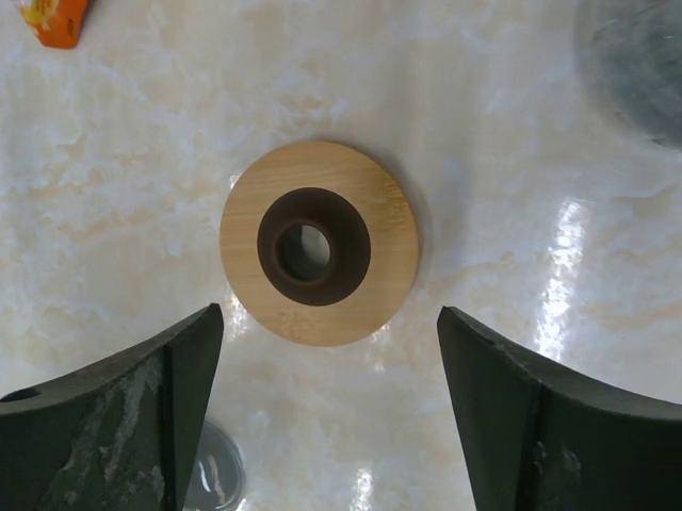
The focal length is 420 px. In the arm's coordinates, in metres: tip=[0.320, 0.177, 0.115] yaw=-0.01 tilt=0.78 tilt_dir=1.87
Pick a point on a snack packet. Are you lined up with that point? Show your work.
Snack packet: at (55, 20)
Where the gripper would land if lowered vertically: (377, 275)
Offset right in the image ≈ -0.200 m
Offset up in the image ≈ 0.148 m
Image right, in the arm's axes = (cos(yaw), sin(yaw)) = (cos(-0.01), sin(-0.01)) = (1.000, -0.010)
Image up, in the arm's axes = (-sin(yaw), cos(yaw)) = (0.010, 1.000)
Move = offset right * image right + offset up * image up = -0.200 * (1.000, -0.010) + 0.148 * (0.010, 1.000) = (-0.199, 0.150) m
Target = tip + move = (0.320, 0.177) + (-0.199, 0.150) = (0.121, 0.327) m
Length of the move = sqrt((-0.199)^2 + 0.150^2) = 0.249 m
Lined up (within 0.02 m)? 0.249 >= 0.02, so no
